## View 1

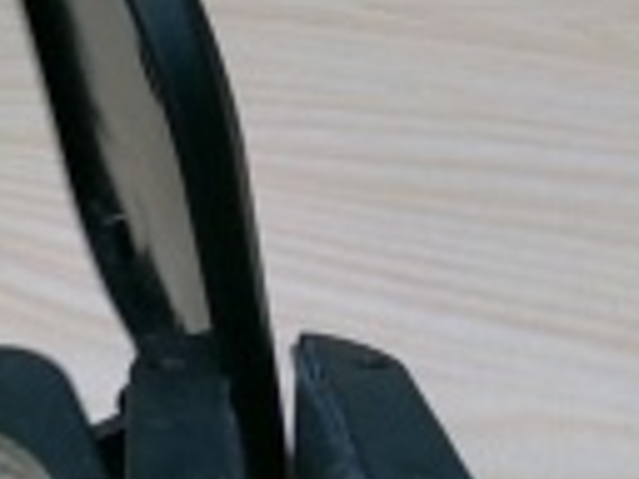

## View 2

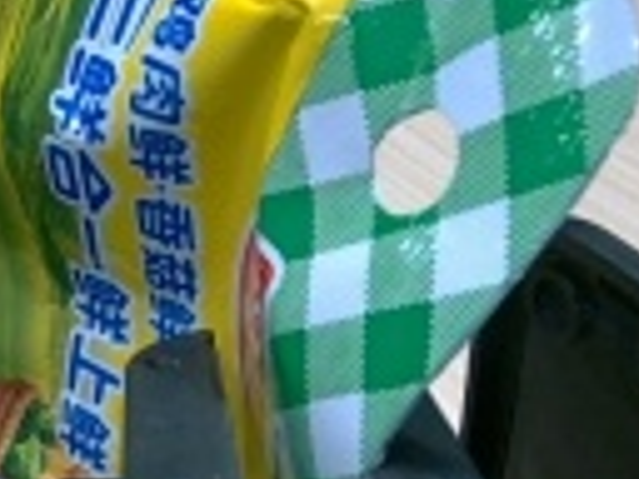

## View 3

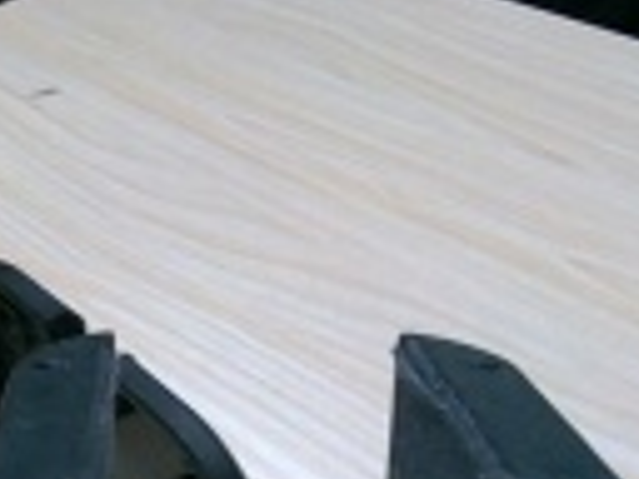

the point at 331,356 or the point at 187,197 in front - the point at 331,356
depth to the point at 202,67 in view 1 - 0.096 m
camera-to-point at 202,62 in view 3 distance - 0.563 m
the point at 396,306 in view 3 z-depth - 0.406 m
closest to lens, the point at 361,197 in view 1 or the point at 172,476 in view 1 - the point at 172,476 in view 1
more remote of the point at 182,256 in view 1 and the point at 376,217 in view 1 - the point at 376,217 in view 1
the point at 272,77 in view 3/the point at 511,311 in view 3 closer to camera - the point at 511,311 in view 3
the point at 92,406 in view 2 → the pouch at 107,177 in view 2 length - 0.028 m
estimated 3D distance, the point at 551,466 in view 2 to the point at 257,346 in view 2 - 0.074 m
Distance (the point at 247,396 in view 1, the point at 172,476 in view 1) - 0.025 m
